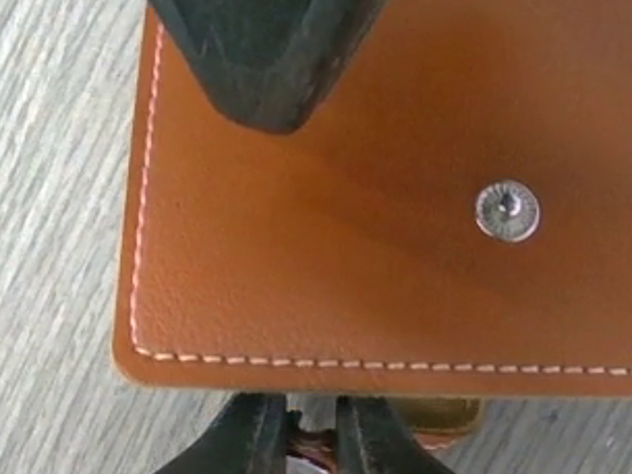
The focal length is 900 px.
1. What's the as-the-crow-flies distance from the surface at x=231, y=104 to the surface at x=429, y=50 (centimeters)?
4 centimeters
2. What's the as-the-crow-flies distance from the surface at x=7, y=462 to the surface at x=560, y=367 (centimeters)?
11 centimeters
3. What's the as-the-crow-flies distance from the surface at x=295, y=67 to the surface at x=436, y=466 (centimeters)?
5 centimeters
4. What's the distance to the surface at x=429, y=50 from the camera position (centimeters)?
13 centimeters
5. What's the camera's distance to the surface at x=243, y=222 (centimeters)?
12 centimeters
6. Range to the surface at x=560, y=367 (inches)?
5 inches
